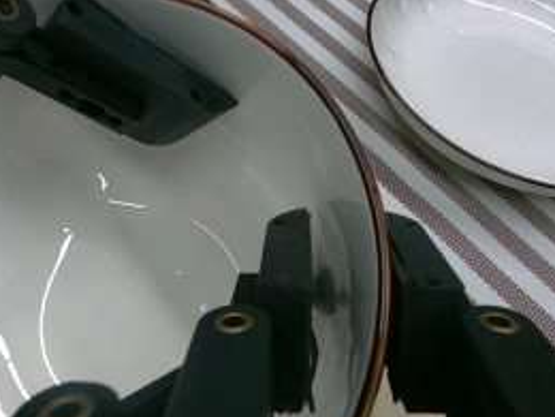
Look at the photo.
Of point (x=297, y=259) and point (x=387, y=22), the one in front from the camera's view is point (x=297, y=259).
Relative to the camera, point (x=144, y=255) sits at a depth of 14cm.
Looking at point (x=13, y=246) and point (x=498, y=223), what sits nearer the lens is point (x=13, y=246).
